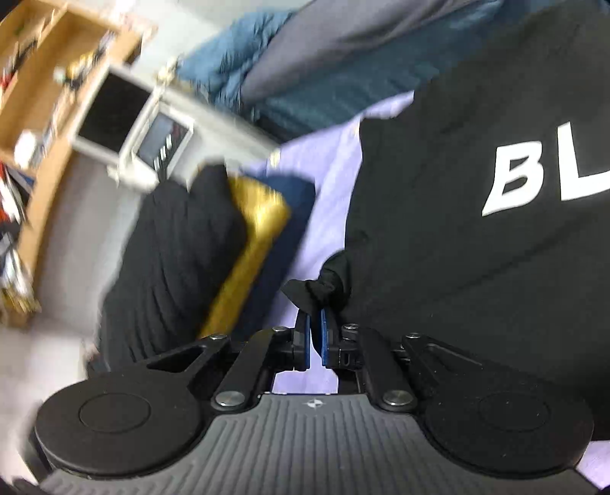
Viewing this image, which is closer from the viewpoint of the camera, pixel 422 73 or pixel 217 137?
pixel 422 73

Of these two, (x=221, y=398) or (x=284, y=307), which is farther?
(x=284, y=307)

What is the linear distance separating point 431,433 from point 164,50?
2.37m

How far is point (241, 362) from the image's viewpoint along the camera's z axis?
0.07m

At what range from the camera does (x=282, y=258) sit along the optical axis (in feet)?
1.16

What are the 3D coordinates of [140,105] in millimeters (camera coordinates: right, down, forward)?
(-608, -510, 788)

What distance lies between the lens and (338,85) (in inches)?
31.11

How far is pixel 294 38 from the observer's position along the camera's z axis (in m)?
0.90

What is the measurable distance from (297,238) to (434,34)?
21.32 inches

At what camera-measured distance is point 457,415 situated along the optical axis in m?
0.05

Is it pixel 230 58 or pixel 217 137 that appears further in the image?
pixel 230 58

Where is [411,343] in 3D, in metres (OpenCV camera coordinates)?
(0.032, 0.030, 0.084)

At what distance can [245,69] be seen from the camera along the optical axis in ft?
3.93

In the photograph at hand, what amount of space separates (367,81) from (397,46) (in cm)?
18.6

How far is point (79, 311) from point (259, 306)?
126.6 centimetres

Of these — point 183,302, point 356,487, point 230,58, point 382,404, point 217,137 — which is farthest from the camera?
point 230,58

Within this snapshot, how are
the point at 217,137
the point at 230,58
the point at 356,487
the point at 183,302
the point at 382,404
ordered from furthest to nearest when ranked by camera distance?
the point at 230,58 → the point at 217,137 → the point at 183,302 → the point at 382,404 → the point at 356,487

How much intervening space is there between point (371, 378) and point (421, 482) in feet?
0.11

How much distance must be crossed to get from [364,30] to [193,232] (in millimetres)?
642

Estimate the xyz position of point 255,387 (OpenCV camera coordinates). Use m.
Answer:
(-0.014, 0.034, 0.063)

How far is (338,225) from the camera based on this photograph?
0.36m

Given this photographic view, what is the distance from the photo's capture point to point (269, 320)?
34.8 centimetres

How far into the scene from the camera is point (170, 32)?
1473 mm
